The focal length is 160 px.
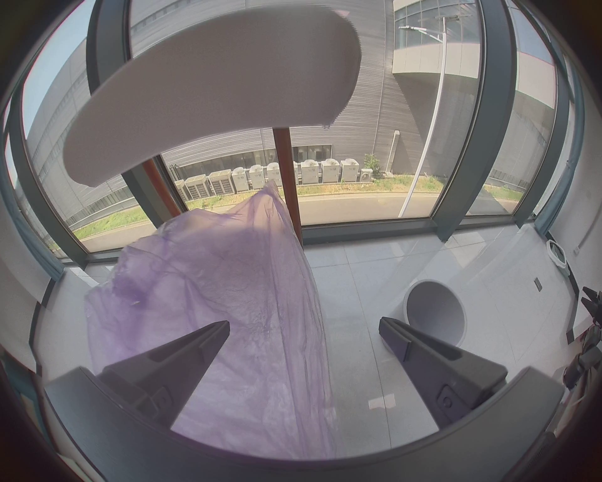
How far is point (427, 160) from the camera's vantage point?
0.594m

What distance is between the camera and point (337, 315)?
58.0 centimetres

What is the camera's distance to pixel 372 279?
26.36 inches

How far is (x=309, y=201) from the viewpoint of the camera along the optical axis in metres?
0.731

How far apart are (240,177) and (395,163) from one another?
0.657 m

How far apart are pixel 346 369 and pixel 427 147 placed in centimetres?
94.0

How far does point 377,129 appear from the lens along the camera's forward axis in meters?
0.499

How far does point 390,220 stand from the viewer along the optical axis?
0.849 meters

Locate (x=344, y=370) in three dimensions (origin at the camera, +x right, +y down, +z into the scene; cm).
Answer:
(14.6, 43.4, 44.9)

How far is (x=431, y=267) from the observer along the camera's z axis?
0.681 meters

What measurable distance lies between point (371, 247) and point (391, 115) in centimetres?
59.0

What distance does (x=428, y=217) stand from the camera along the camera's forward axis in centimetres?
86.0

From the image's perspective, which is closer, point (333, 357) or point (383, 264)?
point (333, 357)

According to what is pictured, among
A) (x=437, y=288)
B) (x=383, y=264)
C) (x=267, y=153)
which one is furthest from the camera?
(x=383, y=264)

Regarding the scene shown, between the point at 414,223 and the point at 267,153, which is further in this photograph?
the point at 414,223

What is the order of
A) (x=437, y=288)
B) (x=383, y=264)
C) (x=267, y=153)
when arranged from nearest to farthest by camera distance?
(x=437, y=288)
(x=267, y=153)
(x=383, y=264)

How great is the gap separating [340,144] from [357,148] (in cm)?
7.2

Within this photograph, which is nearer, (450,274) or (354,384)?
(354,384)

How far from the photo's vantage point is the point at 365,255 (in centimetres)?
75.6

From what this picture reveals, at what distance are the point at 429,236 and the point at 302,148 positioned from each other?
0.864 metres

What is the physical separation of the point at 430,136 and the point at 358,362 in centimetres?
93.4

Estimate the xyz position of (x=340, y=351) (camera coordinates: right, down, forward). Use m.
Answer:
(0.137, 0.383, 0.493)

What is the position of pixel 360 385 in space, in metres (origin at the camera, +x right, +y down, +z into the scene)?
(0.195, 0.475, 0.409)
